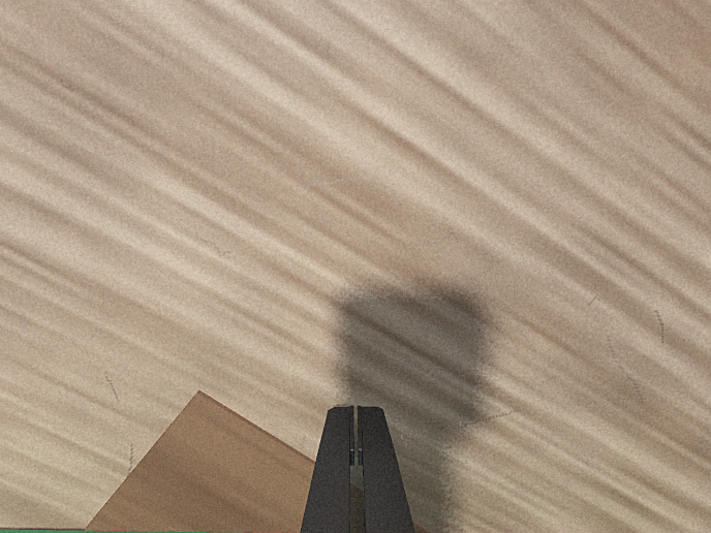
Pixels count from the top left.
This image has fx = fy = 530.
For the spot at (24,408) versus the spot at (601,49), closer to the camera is the spot at (601,49).
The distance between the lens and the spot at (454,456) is 5.3 inches.
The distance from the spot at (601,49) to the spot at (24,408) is 5.8 inches.
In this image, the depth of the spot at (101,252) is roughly 4.4 inches.
